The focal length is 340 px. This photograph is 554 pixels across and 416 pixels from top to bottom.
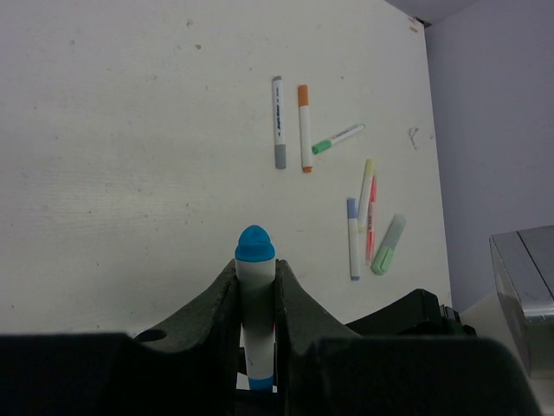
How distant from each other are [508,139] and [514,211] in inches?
5.49

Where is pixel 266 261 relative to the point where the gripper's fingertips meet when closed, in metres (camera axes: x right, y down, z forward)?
(0.003, -0.007, -0.032)

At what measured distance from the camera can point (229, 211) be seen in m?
0.388

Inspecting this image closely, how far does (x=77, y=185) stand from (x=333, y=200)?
0.326 meters

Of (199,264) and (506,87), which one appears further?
(506,87)

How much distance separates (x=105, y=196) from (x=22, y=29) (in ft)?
0.498

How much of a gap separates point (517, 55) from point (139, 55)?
686 millimetres

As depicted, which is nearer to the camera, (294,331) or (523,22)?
(294,331)

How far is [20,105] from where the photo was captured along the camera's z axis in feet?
0.906

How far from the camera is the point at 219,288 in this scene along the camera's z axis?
10.8 centimetres

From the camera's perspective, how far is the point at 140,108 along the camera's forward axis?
0.336m

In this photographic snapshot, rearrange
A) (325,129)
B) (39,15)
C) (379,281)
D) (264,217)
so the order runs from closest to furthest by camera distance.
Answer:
(39,15)
(264,217)
(325,129)
(379,281)

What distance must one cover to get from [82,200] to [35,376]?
30.9 centimetres

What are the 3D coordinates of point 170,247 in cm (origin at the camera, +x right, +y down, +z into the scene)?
(-11.3, 3.7, 34.2)

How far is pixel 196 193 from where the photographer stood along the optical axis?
1.197ft

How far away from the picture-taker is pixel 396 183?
0.600m

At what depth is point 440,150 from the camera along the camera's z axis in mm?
758

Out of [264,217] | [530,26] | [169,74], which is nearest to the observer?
[169,74]

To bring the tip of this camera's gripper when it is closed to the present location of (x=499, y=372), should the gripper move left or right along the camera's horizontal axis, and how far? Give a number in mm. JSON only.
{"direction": "right", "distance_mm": 29}

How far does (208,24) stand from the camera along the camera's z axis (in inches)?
15.49

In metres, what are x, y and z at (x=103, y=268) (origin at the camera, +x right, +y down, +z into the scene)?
(-0.162, 0.052, 0.303)

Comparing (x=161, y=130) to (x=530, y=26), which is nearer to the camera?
(x=161, y=130)

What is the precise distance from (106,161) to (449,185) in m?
0.687

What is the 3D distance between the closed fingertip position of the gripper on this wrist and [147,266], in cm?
21.9

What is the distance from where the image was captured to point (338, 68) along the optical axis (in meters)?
0.532

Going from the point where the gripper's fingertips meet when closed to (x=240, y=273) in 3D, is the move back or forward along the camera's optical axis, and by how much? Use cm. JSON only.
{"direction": "back", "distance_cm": 2.9}

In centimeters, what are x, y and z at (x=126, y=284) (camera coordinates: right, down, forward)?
(-14.5, 6.9, 31.3)
